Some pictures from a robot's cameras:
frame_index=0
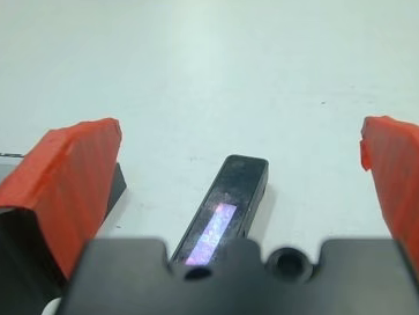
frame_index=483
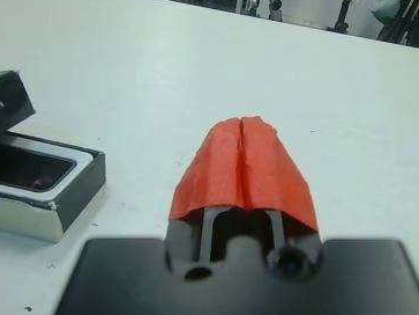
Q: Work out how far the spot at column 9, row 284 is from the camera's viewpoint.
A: ~146 mm
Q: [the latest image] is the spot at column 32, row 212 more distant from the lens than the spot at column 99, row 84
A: No
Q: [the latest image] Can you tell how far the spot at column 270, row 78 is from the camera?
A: ~377 mm
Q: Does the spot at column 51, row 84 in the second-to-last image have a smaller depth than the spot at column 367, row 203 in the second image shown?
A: No
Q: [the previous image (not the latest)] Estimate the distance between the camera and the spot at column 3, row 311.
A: ~72 mm
